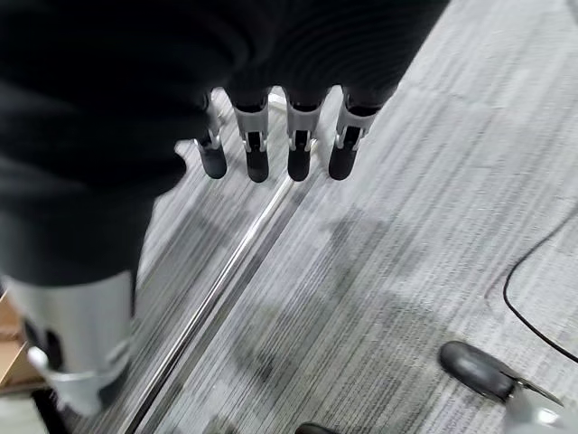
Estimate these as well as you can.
What's the depth to pixel (x=482, y=244)? A rough figure will do. Use a full sentence. Looking through the camera, pixel (x=482, y=244) is about 57 cm away.
Pick the farther one: pixel (x=41, y=273) or pixel (x=460, y=193). Use a full sentence. Of pixel (x=41, y=273) and pixel (x=460, y=193), the one farther from the camera is pixel (x=460, y=193).
Say the depth of pixel (x=321, y=312). A rough figure will do. Use a full sentence. From the look of it, pixel (x=321, y=312) is 61 cm from the camera.
Work out which of pixel (x=481, y=312) and pixel (x=550, y=54) is closer to the camera. Use a full sentence. The nearer to the camera, of pixel (x=481, y=312) and pixel (x=550, y=54), is pixel (x=481, y=312).
How distant is pixel (x=481, y=312) from pixel (x=41, y=273)? A rough figure will do. Use a full sentence. Measured point to point, pixel (x=41, y=273) and pixel (x=481, y=312) are 66 cm apart.
Pixel (x=202, y=146) is how far from the camera? A rough figure will do. Use a full sentence. Measured from the camera, pixel (x=202, y=146) is 15 cm away.
what is distance between pixel (x=482, y=244) and pixel (x=460, y=193)
A rough figure will do. Use a full sentence. The Euclidean distance from pixel (x=482, y=244) to pixel (x=460, y=193) measures 12 cm.
